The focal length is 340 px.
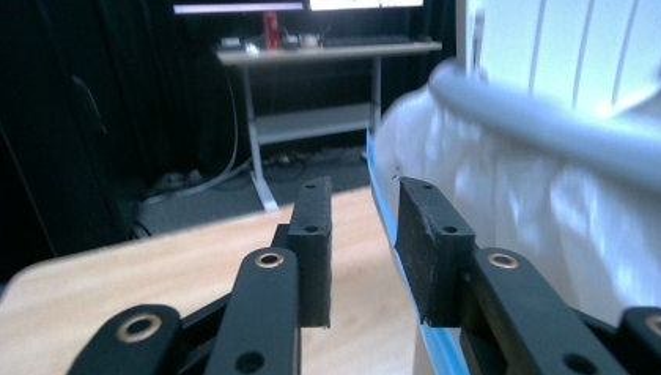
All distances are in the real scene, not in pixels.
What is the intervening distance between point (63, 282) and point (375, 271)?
1.182ft

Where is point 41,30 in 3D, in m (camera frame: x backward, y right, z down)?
(-1.024, -0.865, -0.469)

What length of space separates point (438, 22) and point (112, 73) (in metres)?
1.851

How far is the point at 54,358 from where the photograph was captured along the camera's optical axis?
30.8 centimetres

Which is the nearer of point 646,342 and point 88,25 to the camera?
point 646,342

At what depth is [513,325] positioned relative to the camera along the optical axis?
5.3 cm

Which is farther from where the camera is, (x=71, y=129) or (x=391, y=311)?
(x=71, y=129)

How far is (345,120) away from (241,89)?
609 millimetres

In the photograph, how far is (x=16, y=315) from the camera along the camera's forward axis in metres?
0.350

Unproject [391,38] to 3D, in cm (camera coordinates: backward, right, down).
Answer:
(-171.8, 30.5, -75.0)

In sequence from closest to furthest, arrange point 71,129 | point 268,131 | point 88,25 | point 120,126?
1. point 71,129
2. point 88,25
3. point 120,126
4. point 268,131

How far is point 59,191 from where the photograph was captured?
3.768ft

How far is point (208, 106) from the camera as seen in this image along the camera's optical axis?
1.885 m

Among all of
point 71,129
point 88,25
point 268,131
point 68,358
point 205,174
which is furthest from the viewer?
point 205,174

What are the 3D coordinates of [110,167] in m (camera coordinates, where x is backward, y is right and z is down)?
(-1.366, -0.880, -0.079)

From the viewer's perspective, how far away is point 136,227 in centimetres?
157.6

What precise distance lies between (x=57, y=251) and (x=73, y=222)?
106 mm

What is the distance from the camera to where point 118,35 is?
1653 millimetres

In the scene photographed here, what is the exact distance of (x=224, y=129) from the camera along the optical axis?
1.953 m

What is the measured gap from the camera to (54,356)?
1.014ft

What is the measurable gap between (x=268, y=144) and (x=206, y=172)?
40.1 cm

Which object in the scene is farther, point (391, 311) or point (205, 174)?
point (205, 174)

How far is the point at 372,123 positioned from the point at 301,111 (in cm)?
43.2
